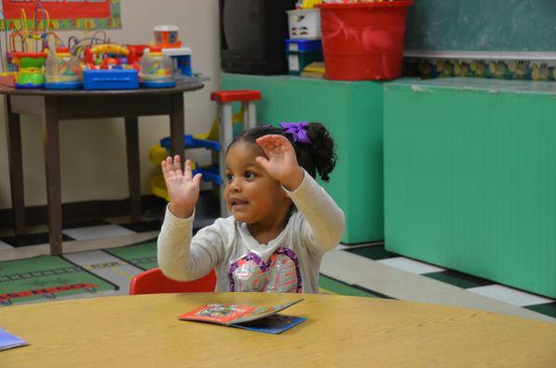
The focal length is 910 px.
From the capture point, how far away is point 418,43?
406cm

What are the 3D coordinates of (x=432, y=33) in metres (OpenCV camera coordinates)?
(0.67, -0.65, 3.95)

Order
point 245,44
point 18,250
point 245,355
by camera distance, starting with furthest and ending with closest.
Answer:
point 245,44, point 18,250, point 245,355

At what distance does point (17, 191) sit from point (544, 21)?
2482 millimetres

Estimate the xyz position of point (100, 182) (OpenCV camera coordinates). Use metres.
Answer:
(-0.92, -0.01, 4.71)

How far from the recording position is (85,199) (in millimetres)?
4680

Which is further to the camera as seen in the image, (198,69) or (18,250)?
(198,69)

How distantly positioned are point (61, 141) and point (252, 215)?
305 centimetres

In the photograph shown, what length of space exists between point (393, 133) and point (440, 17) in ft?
1.94

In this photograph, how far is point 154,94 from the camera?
3.89 metres

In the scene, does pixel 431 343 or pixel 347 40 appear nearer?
pixel 431 343

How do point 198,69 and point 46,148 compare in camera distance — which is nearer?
point 46,148

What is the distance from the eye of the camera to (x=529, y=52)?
11.2 feet

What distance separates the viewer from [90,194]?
4695 mm

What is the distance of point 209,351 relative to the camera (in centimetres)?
112

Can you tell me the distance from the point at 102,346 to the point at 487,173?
2286 mm

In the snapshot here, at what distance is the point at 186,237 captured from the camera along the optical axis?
154 cm

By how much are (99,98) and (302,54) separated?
1.08 m

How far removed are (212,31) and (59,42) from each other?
871 millimetres

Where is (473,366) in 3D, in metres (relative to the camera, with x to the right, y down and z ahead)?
(0.23, 0.21, 1.05)

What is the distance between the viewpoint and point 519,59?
3465mm

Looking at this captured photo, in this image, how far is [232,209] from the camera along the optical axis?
1.73m

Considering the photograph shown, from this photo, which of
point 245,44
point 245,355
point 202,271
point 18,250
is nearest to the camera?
point 245,355
